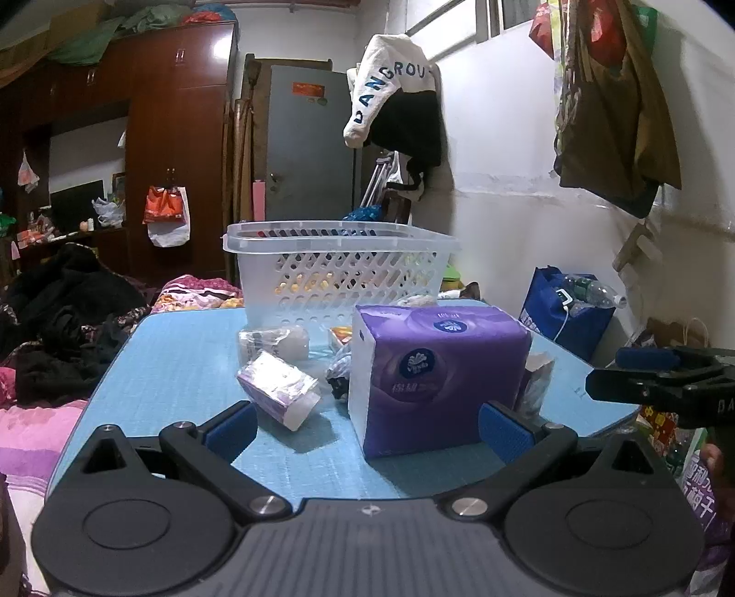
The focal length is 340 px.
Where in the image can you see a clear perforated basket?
(337, 271)

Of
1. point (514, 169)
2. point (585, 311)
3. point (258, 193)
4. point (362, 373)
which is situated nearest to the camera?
point (362, 373)

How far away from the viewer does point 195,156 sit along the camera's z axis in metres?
2.017

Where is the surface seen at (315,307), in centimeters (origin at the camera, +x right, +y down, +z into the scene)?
(-6.0, -2.2, 38.6)

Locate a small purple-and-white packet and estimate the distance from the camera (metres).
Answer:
(280,388), 0.259 metres

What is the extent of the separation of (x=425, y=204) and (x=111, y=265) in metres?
2.319

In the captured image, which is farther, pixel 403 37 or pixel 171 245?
pixel 171 245

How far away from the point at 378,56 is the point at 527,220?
37.84 inches

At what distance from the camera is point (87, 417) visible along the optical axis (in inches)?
8.93

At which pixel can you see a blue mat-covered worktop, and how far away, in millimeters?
(183, 363), 338 millimeters

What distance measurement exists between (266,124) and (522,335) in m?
2.857

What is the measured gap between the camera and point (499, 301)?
1.202m

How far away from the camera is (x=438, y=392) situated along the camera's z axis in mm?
220

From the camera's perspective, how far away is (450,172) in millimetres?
1395

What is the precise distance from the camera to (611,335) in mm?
732

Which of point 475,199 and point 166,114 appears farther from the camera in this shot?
point 166,114

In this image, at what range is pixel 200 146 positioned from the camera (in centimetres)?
200.3

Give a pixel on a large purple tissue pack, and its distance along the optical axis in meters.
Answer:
(436, 376), 0.214 meters

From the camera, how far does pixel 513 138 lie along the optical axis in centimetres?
99.5

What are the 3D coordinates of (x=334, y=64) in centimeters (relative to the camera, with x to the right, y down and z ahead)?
(-31.7, -241.7, 247.6)

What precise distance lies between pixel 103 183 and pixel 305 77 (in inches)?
78.24
